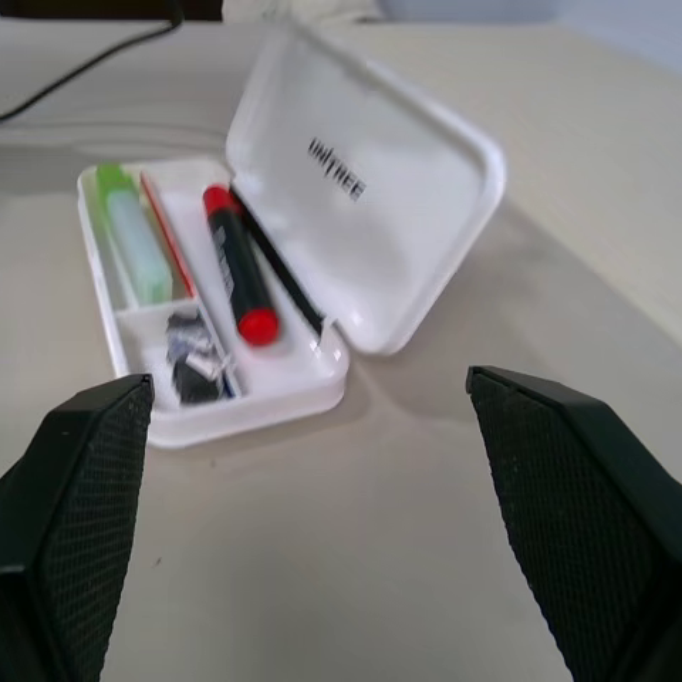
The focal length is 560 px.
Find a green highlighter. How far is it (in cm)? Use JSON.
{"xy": [138, 247], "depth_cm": 25.3}
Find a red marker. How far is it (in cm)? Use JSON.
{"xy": [245, 287], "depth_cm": 24.3}
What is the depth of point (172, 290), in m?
0.250
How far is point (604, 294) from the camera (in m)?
0.289
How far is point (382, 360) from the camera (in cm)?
24.2
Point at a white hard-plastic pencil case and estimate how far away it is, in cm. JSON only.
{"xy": [375, 233], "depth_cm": 22.2}
